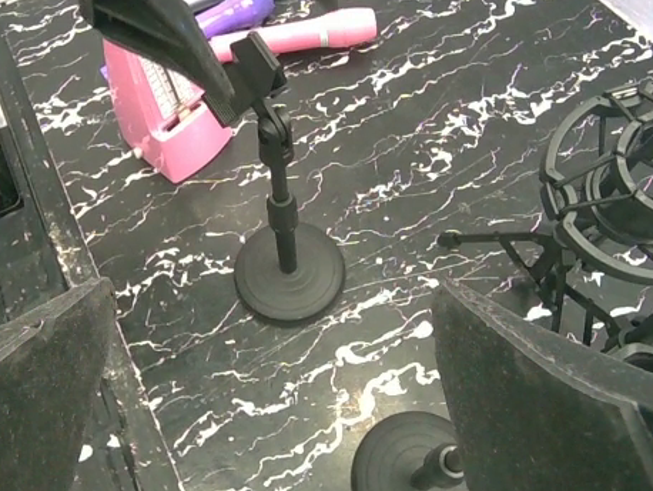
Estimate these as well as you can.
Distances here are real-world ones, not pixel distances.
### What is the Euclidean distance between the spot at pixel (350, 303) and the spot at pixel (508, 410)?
Approx. 442 mm

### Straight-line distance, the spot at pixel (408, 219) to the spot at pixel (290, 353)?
Approx. 185 mm

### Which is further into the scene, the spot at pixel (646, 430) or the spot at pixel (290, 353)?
The spot at pixel (290, 353)

